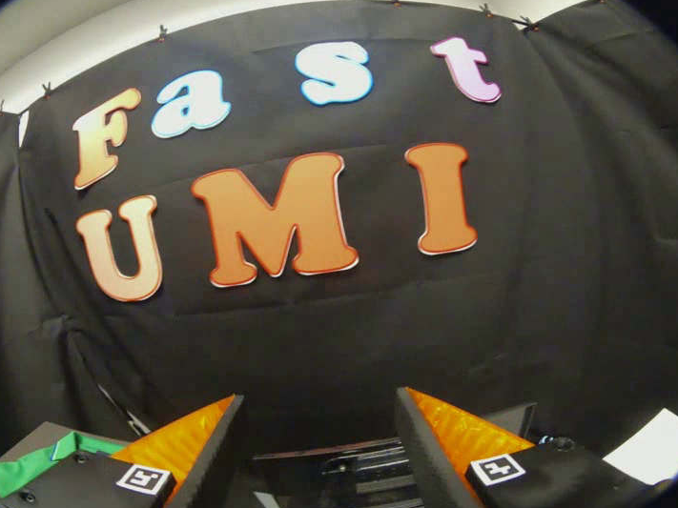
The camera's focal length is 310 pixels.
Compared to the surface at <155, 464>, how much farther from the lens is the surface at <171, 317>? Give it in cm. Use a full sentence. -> The surface at <171, 317> is more remote from the camera than the surface at <155, 464> by 70.3 cm.
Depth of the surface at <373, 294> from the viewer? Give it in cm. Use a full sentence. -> The picture puts the surface at <373, 294> at a depth of 76.8 cm.
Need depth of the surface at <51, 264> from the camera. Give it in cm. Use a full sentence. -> Looking through the camera, the surface at <51, 264> is about 73.3 cm away.
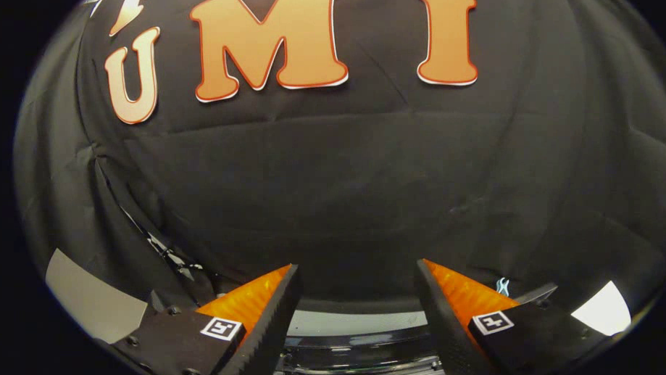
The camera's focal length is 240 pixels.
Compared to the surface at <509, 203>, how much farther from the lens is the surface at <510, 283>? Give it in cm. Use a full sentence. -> The surface at <510, 283> is more remote from the camera than the surface at <509, 203> by 22.0 cm.
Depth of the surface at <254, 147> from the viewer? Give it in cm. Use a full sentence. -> The picture puts the surface at <254, 147> at a depth of 55.9 cm.
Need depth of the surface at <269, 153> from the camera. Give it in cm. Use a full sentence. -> Looking through the camera, the surface at <269, 153> is about 56.6 cm away.
